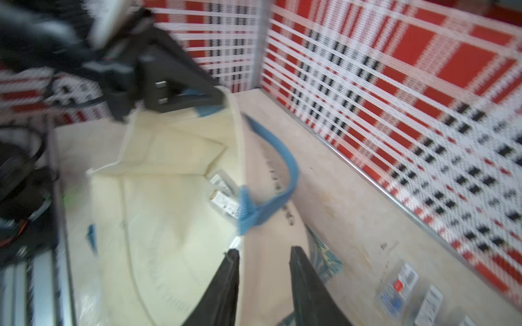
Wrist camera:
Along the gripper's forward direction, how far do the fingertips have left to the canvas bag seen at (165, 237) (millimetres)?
161 millimetres
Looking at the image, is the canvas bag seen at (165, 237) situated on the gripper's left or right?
left
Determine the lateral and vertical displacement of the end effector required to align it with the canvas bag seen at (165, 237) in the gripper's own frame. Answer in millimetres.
left by 165 millimetres, down by 159 millimetres
